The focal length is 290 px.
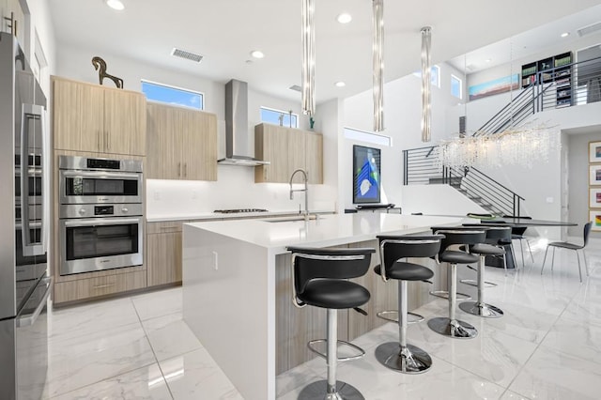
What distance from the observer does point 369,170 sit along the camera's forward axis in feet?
24.5

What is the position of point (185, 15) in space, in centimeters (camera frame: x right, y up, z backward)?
(-125, 201, -316)

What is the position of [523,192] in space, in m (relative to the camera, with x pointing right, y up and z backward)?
(6.21, 0.20, -8.09)

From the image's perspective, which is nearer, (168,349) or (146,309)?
(168,349)

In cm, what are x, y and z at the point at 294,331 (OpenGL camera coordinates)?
(-4, -96, -211)

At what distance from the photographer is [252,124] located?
546 cm

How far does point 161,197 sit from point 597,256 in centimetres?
815

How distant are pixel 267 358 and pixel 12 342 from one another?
45.0 inches

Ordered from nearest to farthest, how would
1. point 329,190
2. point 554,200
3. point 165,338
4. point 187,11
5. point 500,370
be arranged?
1. point 500,370
2. point 165,338
3. point 187,11
4. point 329,190
5. point 554,200

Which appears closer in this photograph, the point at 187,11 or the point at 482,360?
the point at 482,360

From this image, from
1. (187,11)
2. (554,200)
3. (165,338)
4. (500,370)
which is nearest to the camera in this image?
(500,370)

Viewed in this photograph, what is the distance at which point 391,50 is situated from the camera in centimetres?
393

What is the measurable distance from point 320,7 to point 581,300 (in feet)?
14.6

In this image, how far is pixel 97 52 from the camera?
3.92m

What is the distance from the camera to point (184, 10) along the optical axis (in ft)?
10.1

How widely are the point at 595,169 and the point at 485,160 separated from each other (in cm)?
366

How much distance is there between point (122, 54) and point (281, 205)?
3488 mm

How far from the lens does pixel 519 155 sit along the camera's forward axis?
23.8 feet

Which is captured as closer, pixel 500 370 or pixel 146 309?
pixel 500 370

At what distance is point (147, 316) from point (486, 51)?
12.1m

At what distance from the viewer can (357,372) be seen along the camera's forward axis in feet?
6.68

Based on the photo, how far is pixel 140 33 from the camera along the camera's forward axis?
351 centimetres

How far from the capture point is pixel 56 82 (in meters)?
3.21
